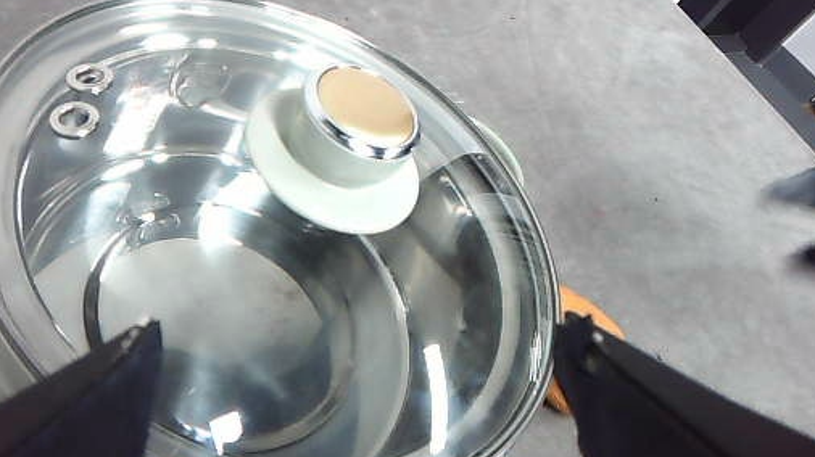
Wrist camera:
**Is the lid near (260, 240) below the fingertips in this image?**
no

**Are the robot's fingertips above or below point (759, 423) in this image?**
above

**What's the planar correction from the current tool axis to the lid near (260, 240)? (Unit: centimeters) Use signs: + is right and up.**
(-5.2, -8.6)

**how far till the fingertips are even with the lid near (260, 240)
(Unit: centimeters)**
23.5

